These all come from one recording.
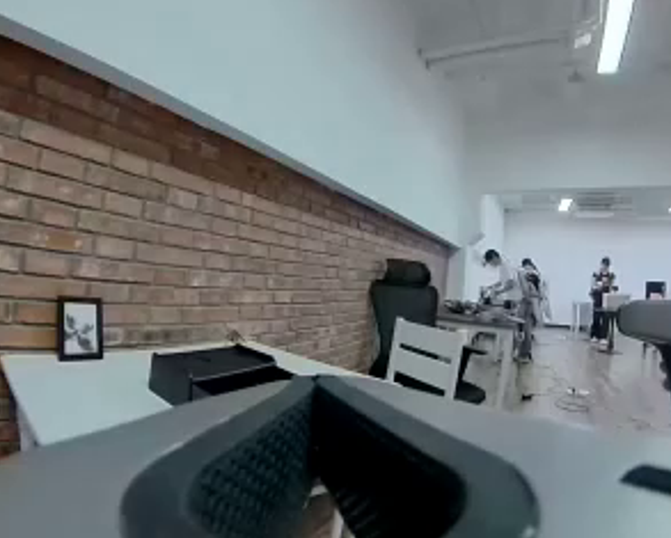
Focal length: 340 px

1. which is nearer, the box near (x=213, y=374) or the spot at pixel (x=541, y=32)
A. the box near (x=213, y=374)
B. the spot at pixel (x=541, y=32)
A
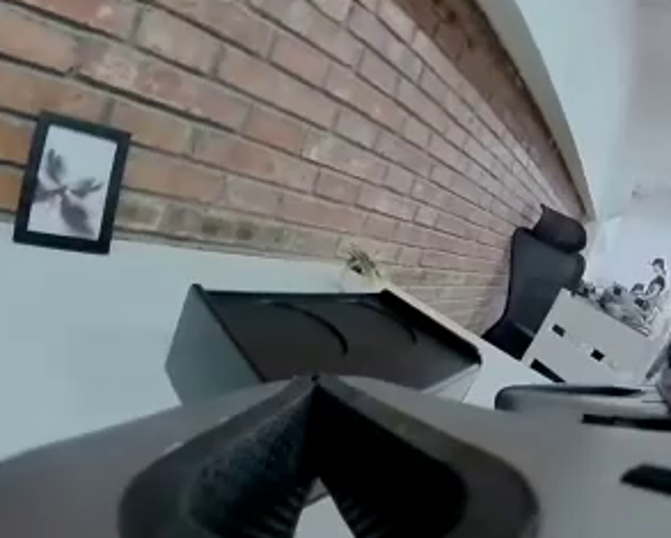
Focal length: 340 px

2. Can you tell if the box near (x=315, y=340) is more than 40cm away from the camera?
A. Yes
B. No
B
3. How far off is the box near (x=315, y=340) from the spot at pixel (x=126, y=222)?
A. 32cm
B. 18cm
A
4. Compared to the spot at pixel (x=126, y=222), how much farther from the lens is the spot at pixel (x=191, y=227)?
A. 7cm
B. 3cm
A
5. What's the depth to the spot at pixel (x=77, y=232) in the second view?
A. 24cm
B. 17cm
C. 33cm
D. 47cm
C
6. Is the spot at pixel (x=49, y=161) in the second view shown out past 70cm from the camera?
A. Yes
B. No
B
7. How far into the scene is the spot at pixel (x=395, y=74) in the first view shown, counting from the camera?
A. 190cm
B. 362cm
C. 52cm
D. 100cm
A
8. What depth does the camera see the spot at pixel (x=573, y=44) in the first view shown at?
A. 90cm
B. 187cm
B
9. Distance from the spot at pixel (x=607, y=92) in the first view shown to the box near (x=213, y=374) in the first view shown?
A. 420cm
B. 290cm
A
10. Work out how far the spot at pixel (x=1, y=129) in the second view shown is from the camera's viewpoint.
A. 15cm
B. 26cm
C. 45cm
B
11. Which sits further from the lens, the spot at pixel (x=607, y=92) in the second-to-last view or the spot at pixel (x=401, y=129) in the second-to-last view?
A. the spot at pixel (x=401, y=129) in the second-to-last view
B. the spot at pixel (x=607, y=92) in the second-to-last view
B
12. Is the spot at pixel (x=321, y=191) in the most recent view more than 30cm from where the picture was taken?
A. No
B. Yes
B
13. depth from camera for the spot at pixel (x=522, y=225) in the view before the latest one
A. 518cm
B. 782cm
A
